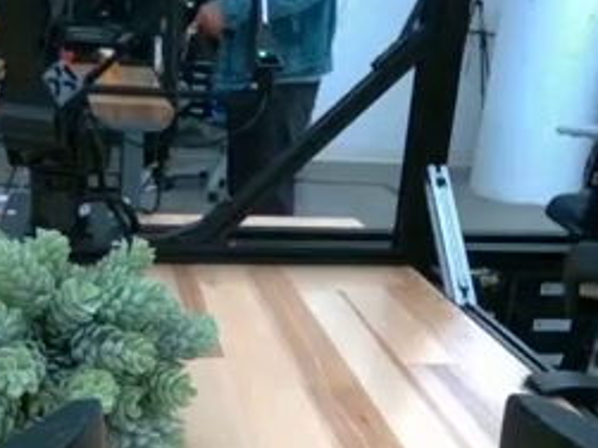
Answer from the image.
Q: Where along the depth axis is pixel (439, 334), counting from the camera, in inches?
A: Roughly 26.1 inches from the viewpoint.
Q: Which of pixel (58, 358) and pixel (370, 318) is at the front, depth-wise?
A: Pixel (58, 358) is in front.
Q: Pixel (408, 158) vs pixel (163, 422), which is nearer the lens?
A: That would be pixel (163, 422).
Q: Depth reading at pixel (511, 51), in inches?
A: 145.0 inches.
